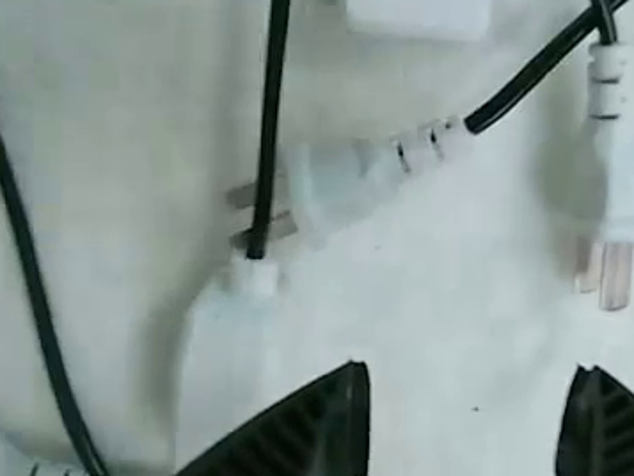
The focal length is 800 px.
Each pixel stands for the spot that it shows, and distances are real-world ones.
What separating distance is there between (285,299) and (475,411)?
53 millimetres

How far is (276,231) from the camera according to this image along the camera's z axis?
17.8 centimetres

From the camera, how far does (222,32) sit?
17.7 cm

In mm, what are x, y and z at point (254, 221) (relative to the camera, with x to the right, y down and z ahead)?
(-13, -4, 174)

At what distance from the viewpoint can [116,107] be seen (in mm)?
183

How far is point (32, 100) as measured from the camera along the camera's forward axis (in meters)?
0.184

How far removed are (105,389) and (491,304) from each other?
0.306ft

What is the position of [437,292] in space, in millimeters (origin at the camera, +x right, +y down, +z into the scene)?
(28, 12, 184)

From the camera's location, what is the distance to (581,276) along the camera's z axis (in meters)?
0.180

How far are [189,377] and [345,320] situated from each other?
4.0 cm

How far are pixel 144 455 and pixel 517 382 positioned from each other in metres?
0.092

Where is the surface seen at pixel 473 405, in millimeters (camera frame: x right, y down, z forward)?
(37, 40, 189)

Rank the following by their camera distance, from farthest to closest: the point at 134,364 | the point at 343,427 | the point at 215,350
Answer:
1. the point at 134,364
2. the point at 215,350
3. the point at 343,427

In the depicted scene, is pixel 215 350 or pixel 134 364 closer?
pixel 215 350

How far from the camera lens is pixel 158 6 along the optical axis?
17.8 cm

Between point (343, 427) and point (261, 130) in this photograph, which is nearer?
point (343, 427)

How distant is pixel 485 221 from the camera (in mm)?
180

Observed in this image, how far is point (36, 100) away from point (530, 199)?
110mm

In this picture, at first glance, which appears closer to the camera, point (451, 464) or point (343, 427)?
point (343, 427)

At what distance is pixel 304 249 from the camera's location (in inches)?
7.28

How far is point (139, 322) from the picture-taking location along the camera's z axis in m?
0.192

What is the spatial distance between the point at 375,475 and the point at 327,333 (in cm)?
3.8

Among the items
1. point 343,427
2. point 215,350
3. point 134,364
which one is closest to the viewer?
point 343,427
